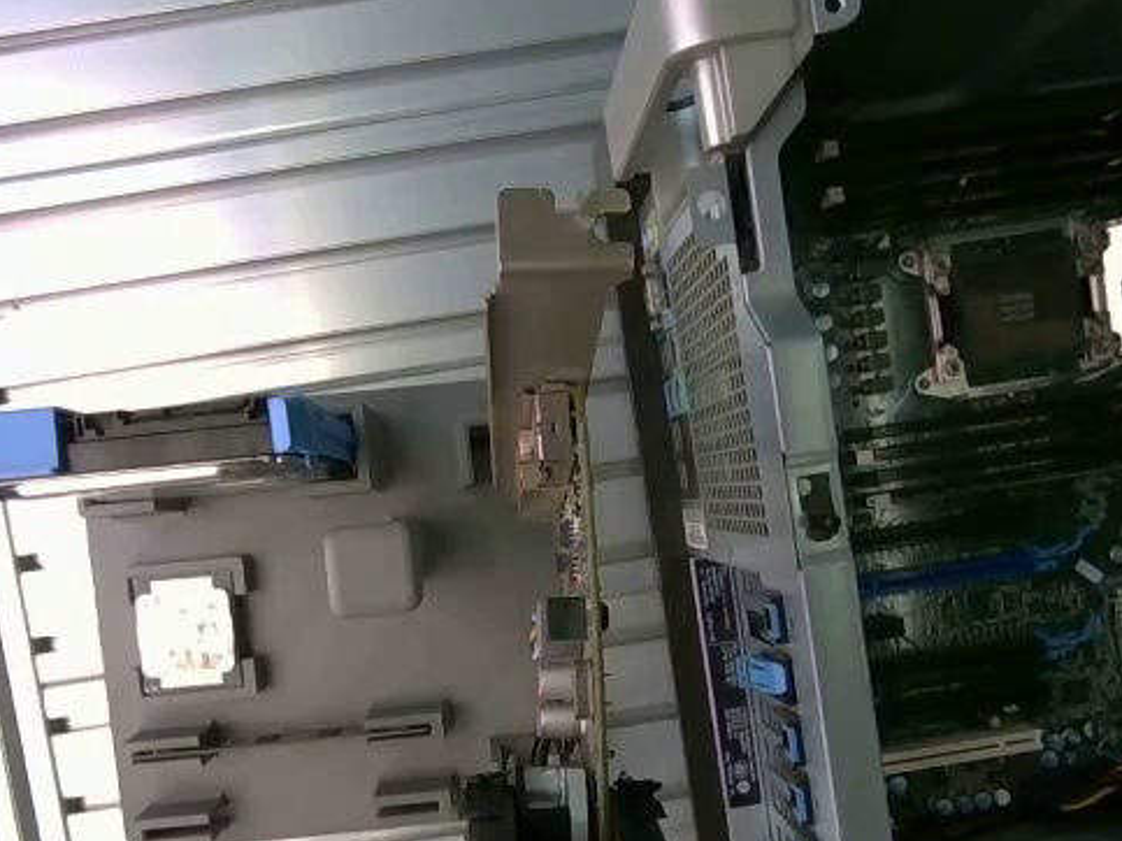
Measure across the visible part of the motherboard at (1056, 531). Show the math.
Physical size ≈ 31.4 cm
Edge pixels: (1017, 100), (1081, 790)
Size in the image = √((1081 − 1017)² + (790 − 100)²) = 693 px
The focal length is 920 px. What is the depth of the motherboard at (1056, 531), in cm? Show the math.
Distance from the camera = focal length × physical size ÷ size in the image = 920 × 31.4 ÷ 693 = 41.7 cm
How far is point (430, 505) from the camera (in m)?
0.433
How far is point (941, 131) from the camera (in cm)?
41.0
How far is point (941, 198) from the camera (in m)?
0.412
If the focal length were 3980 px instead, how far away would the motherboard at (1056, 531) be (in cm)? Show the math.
Distance from the camera = focal length × physical size ÷ size in the image = 3980 × 31.4 ÷ 693 = 180.3 cm
